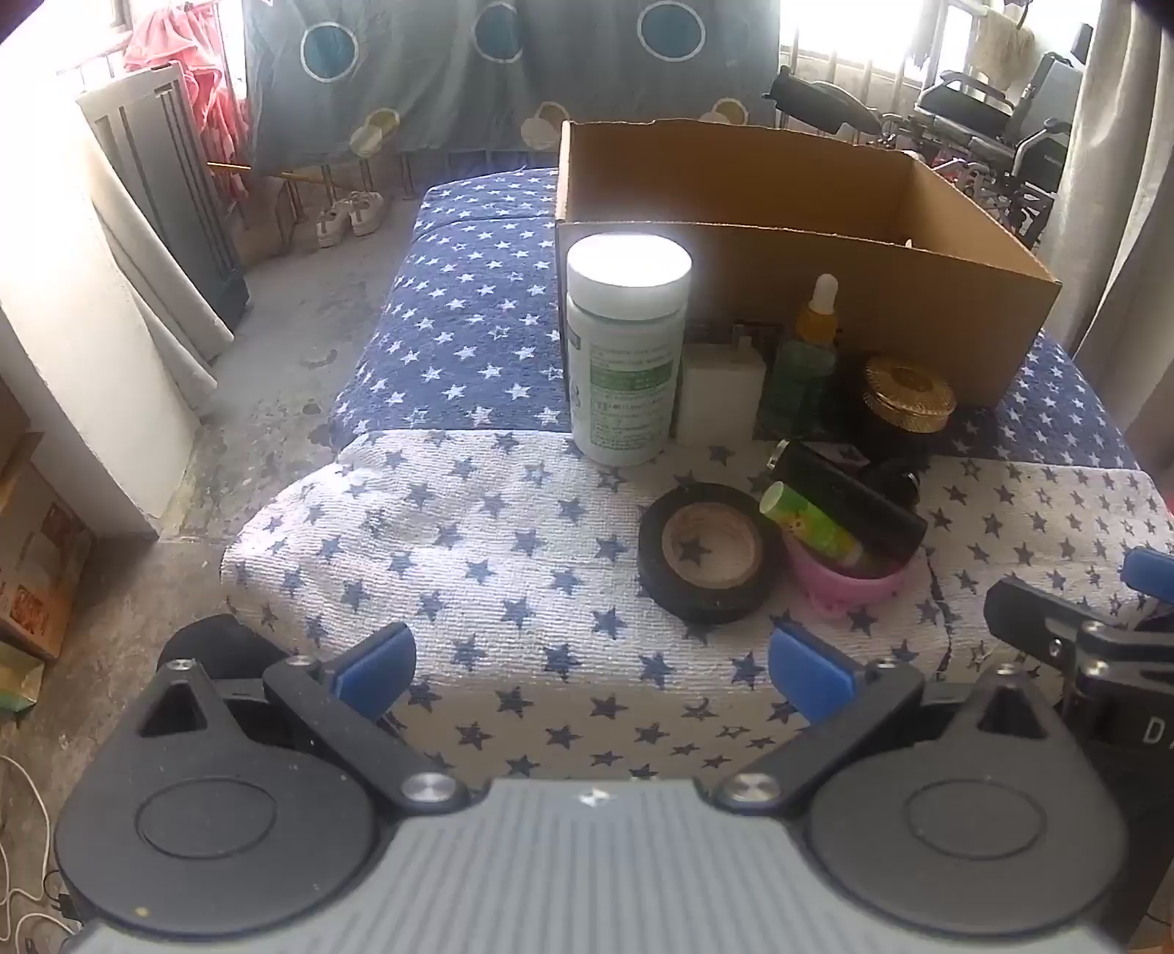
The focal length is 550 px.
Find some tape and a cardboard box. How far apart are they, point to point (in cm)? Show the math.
Tape: at (706, 551), depth ~ 24.7 cm
Cardboard box: at (768, 210), depth ~ 41.2 cm
Offset across the image ~ 29.3 cm
Depth offset = 41.2 - 24.7 = 16.5 cm
Total distance = sqrt(offset across the image**2 + depth offset**2) = sqrt(29.3**2 + 16.5**2) = 33.6 cm
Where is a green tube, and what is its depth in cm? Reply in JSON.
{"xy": [792, 511], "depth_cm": 22.1}
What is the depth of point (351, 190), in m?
1.622
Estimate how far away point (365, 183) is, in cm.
161.8
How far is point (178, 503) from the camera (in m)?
0.876
